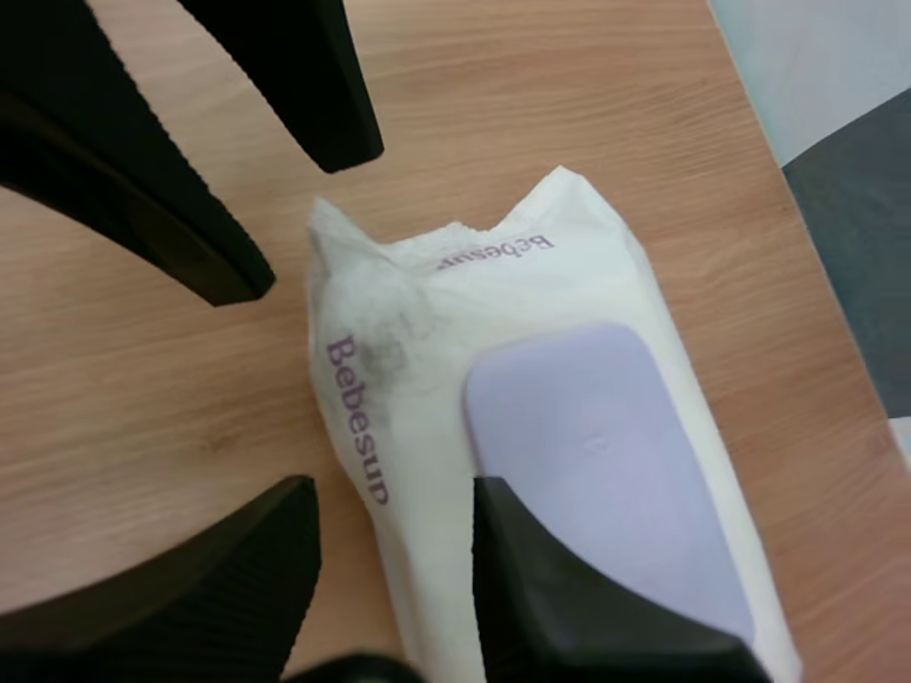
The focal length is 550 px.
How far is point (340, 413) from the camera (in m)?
0.166
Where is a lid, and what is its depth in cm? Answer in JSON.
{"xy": [605, 456], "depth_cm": 16.4}
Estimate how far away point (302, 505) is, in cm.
11.2
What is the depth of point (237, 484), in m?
0.202
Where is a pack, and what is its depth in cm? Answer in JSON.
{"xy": [413, 356], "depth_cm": 16.1}
